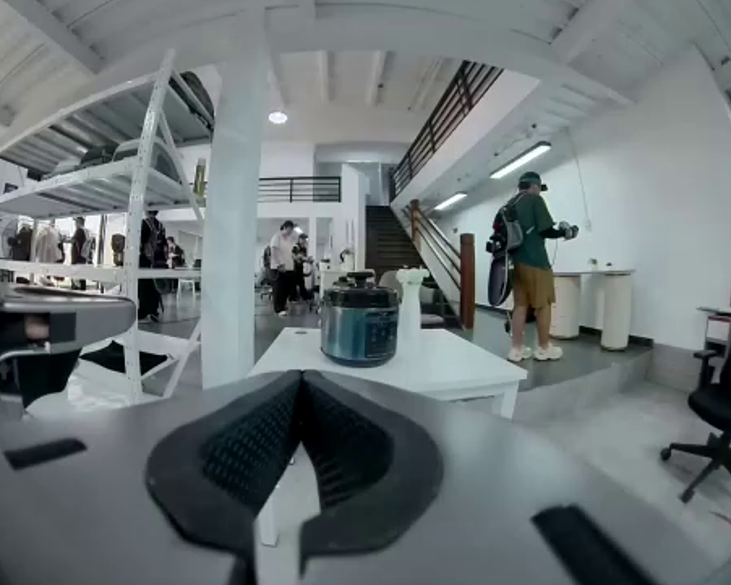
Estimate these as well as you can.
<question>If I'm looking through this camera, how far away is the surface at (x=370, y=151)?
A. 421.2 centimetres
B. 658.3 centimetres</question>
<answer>B</answer>
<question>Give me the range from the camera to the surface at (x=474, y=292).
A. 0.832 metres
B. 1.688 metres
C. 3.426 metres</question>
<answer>C</answer>
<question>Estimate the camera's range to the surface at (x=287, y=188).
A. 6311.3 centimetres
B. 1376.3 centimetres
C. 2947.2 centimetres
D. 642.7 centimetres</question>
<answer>D</answer>
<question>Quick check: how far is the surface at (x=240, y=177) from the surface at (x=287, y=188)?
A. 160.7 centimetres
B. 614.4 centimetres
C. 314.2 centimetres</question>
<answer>B</answer>
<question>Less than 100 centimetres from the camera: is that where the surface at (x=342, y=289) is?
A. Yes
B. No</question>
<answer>A</answer>
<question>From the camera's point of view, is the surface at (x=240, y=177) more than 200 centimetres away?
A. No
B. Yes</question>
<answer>A</answer>
